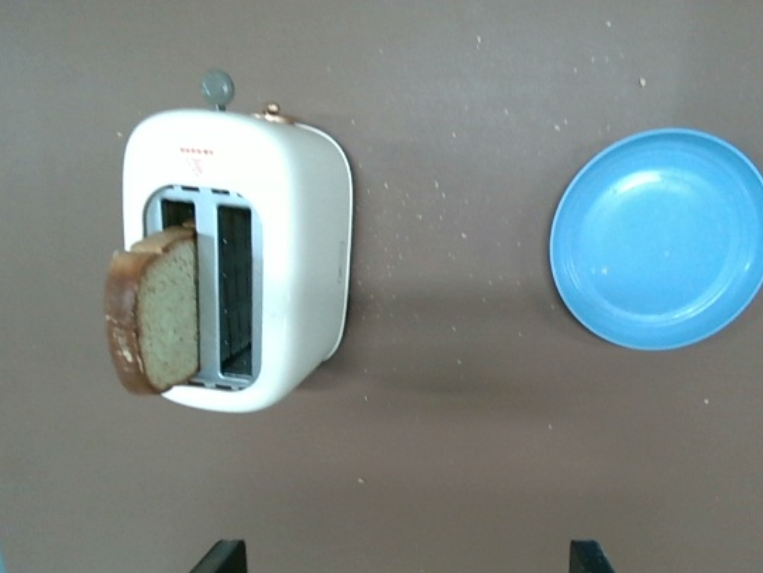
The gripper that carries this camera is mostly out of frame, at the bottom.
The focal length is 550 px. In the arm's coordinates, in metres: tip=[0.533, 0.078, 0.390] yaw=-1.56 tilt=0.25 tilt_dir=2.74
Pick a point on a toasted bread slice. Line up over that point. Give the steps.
Toasted bread slice: pixel (153, 278)
Spot straight below the gripper: (474, 280)
Error right in the picture ≈ -0.193 m
Error up in the picture ≈ 0.047 m
Picture right, in the arm's axes = (cos(yaw), sin(yaw)) = (cos(-1.56), sin(-1.56)) = (0.011, -1.000)
Picture up, in the arm's axes = (-sin(yaw), cos(yaw)) = (1.000, 0.011)
Move = error right * picture right + error up * picture up = -0.193 * (0.011, -1.000) + 0.047 * (1.000, 0.011) = (0.045, 0.194) m
Goal = tip + move = (0.533, 0.078) + (0.045, 0.194) = (0.578, 0.272) m
Length of the move = sqrt(0.045^2 + 0.194^2) = 0.199 m
Lined up to begin with (within 0.02 m)? 0.199 >= 0.02, so no
